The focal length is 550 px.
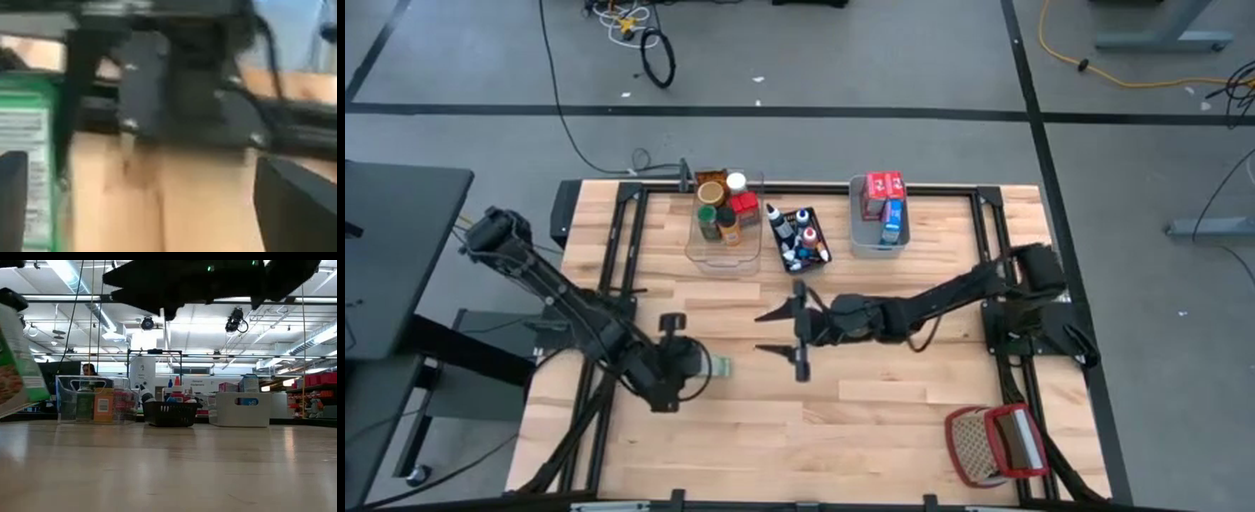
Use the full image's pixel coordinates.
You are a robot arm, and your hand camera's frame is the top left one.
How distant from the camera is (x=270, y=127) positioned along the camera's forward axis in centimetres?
50.4

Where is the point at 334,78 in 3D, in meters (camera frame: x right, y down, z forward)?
(0.191, -0.057, 0.667)

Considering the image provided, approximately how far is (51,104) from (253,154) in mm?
290

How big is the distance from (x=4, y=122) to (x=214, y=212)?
0.746 feet

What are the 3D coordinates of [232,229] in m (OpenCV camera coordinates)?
(0.044, 0.073, 0.410)

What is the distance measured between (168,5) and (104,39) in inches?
1.25

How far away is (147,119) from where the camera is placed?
472mm

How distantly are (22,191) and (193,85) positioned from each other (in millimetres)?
383

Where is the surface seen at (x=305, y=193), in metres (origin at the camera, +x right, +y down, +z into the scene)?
(0.021, 0.010, 0.089)

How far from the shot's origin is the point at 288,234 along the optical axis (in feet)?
0.311

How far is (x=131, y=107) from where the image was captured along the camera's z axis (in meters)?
0.483

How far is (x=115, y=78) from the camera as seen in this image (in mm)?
538

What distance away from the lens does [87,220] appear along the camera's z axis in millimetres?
388

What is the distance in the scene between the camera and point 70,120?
25.3cm

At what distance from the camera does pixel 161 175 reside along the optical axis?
1.470 ft

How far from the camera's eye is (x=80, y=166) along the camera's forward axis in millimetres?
440

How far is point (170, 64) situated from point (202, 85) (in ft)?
0.112
